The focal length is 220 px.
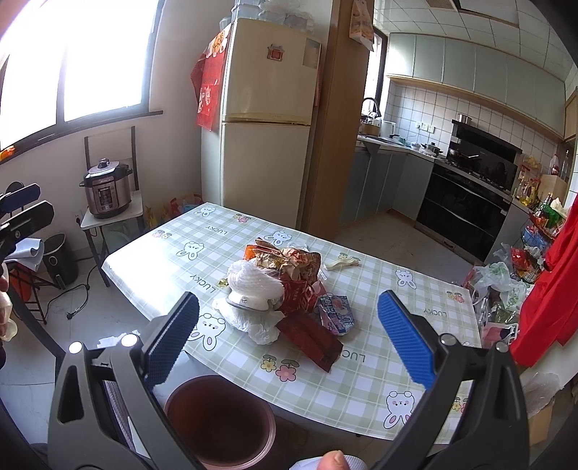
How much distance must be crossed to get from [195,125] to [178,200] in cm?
54.2

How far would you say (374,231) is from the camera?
1977 millimetres

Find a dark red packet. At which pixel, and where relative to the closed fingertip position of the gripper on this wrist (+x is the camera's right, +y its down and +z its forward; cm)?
(310, 340), offset (4.2, 18.4, 28.5)

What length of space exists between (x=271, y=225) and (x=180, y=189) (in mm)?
943

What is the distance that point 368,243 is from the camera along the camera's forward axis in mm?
1797

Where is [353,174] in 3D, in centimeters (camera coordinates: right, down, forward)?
(48.7, -43.2, 159.1)

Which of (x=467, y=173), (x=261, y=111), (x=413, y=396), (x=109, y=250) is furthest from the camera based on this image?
(x=467, y=173)

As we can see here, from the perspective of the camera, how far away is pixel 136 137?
106.9 centimetres

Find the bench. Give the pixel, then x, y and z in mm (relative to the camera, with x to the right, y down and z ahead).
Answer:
[361, 391], at (147, 326, 353)

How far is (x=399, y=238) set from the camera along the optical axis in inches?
76.70

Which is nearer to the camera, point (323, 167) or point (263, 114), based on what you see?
point (263, 114)

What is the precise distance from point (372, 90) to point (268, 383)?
2.976 metres

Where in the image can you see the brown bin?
(216, 423)

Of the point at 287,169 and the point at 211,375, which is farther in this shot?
the point at 287,169

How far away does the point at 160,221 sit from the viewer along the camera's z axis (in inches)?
54.04

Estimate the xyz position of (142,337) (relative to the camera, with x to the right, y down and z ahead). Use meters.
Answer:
(-0.060, 0.043, 0.068)

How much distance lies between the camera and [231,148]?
35.80 inches

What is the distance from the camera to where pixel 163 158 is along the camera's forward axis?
4.135ft

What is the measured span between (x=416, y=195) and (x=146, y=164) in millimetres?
2442

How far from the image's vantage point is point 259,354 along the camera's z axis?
418 mm
